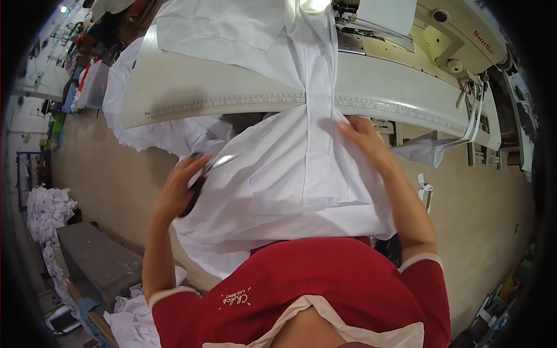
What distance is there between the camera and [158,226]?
260 millimetres

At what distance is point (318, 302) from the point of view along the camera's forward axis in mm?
166

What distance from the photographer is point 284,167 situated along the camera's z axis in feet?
1.19

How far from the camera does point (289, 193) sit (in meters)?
0.36

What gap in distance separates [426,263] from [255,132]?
414mm

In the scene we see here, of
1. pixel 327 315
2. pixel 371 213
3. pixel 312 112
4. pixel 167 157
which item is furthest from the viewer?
pixel 167 157

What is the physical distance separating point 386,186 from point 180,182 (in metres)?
0.37

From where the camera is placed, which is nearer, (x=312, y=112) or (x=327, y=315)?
(x=327, y=315)

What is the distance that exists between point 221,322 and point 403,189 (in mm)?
349

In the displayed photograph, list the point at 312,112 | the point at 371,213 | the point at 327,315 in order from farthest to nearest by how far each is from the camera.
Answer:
the point at 371,213 → the point at 312,112 → the point at 327,315

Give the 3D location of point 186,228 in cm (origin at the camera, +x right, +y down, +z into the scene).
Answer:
(-25.9, 14.9, 48.5)

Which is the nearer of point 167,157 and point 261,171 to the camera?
point 261,171

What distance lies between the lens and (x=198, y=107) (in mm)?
322

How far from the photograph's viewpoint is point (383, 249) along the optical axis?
49.3 cm

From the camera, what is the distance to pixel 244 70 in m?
0.29

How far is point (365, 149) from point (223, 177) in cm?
31.1

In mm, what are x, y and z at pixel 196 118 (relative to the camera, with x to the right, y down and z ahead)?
(-288, -233, 621)

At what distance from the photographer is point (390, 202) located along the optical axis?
28.7cm

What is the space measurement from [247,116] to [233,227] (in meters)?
0.46

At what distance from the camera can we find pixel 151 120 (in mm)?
347

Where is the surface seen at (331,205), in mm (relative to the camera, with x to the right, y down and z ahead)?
(113, 51, 326)

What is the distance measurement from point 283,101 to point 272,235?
242mm
